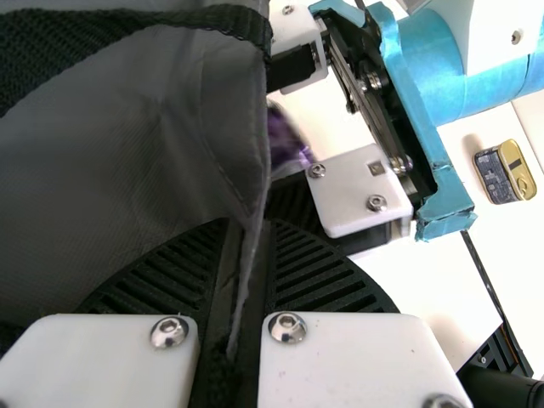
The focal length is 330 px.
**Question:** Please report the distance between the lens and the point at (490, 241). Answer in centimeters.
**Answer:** 52.2 cm.

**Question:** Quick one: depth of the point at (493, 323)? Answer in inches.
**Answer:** 19.0 in.

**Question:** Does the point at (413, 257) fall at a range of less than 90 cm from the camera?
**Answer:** Yes.

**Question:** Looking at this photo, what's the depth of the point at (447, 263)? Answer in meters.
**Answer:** 0.462 m.

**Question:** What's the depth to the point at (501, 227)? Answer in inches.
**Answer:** 21.4 in.

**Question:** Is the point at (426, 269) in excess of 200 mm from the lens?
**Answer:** Yes.

